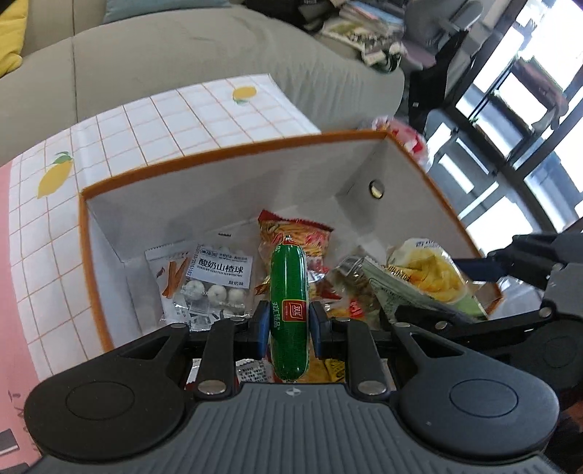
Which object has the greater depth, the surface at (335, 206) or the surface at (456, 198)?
surface at (456, 198)
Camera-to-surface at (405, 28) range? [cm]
72.1
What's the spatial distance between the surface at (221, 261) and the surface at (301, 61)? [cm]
58.2
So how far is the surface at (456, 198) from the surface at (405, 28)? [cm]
124.9
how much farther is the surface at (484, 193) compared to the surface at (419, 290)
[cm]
146.1
